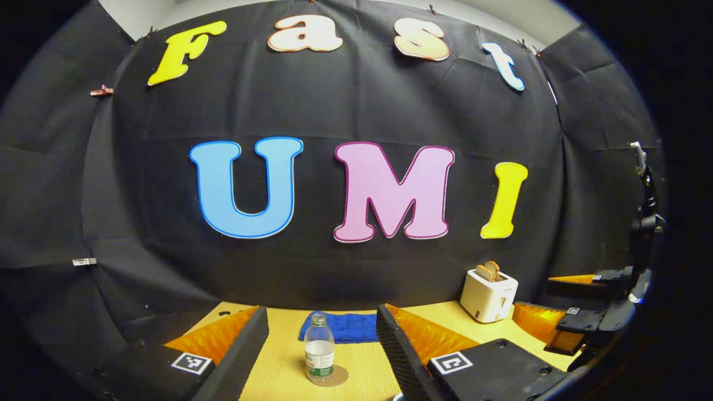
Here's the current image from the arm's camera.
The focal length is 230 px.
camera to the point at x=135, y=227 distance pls 19.6 in.
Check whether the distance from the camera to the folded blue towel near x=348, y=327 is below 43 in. Yes.
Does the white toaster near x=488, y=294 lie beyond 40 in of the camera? No.
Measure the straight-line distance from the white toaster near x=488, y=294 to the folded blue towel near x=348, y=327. 17.6 in.
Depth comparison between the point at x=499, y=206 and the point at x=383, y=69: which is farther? The point at x=499, y=206.
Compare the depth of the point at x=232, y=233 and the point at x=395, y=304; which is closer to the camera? The point at x=232, y=233.
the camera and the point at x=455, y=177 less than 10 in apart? No.
